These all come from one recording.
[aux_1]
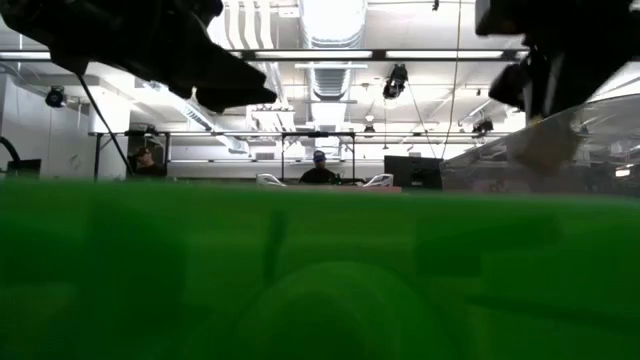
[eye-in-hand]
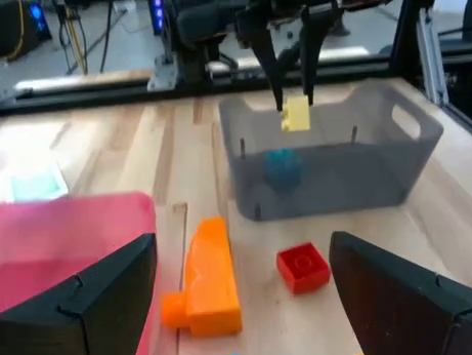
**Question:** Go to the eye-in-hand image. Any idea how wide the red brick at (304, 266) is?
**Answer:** roughly 4 cm

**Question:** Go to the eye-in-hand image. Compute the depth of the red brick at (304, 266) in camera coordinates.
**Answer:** 27 cm.

